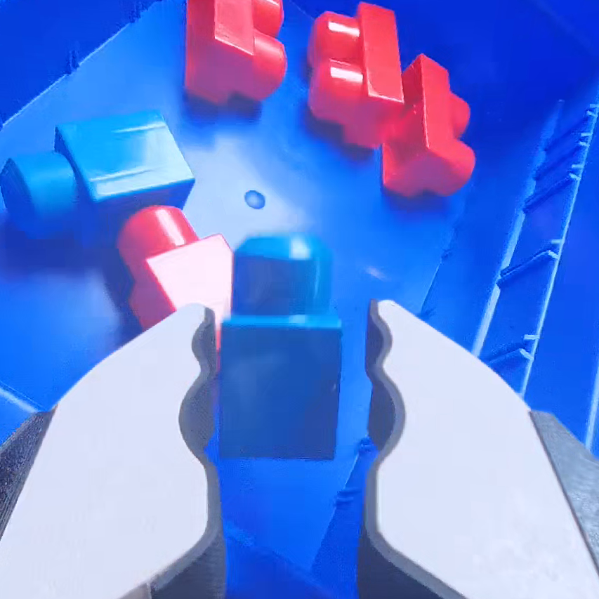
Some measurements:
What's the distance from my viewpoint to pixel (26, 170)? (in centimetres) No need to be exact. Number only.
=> 18
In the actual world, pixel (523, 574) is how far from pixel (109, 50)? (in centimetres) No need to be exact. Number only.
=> 26
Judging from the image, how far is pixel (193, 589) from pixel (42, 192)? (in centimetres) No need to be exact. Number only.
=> 15
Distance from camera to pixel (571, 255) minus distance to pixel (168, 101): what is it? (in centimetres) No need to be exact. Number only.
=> -6
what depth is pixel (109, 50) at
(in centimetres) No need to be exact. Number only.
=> 26
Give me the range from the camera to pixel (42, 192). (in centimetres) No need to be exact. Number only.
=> 18
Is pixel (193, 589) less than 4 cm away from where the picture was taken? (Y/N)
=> N
